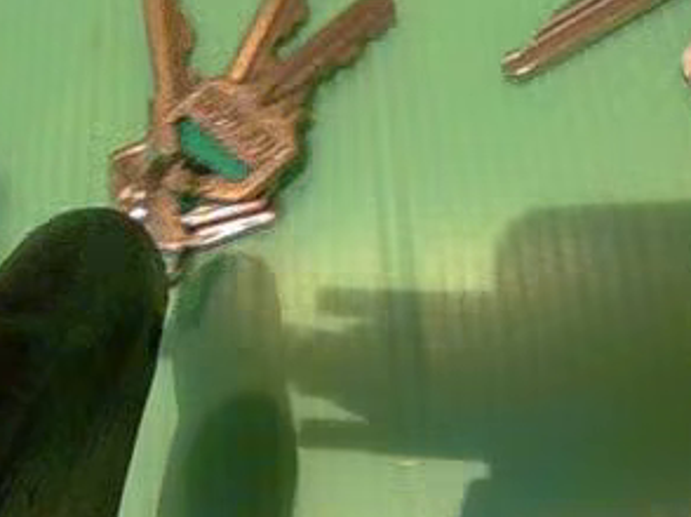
By my estimate, the surface at (170,468) is 14.1 centimeters from the camera.
Of the surface at (678,344) and the surface at (22,10), the one in front from the camera's view is the surface at (678,344).
In this image, the depth of the surface at (553,179) is roughly 14.1 centimeters.
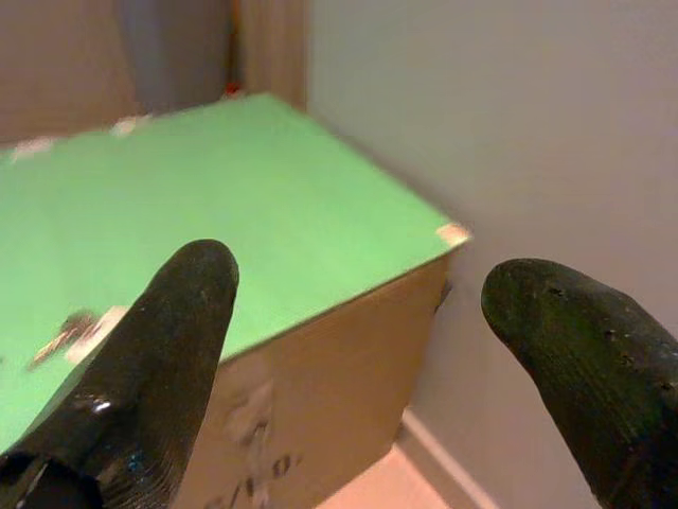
By my estimate, the surface at (25,381) is 30.8 centimeters from the camera.
Of the surface at (459,493) and the surface at (174,440), the one in front from the camera's view is the surface at (174,440).
In this image, the depth of the surface at (343,357) is roughly 41.6 centimeters.
